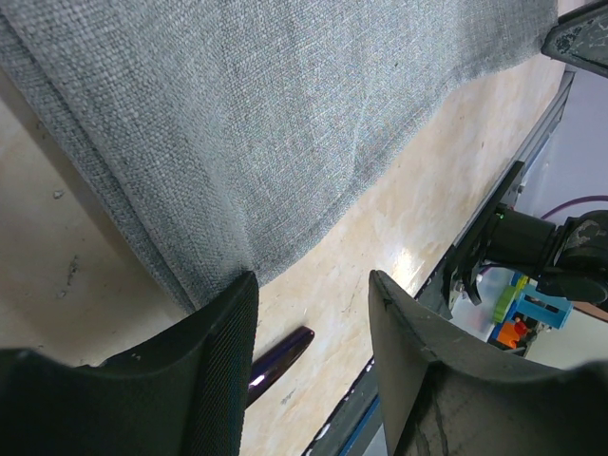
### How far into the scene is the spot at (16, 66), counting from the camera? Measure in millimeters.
77 millimeters

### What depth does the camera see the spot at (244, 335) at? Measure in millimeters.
114 millimeters

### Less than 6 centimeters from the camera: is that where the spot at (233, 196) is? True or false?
false

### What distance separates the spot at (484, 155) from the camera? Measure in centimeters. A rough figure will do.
37 centimeters

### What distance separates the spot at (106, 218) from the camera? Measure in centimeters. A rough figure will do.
10 centimeters

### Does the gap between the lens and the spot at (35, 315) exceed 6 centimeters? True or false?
true

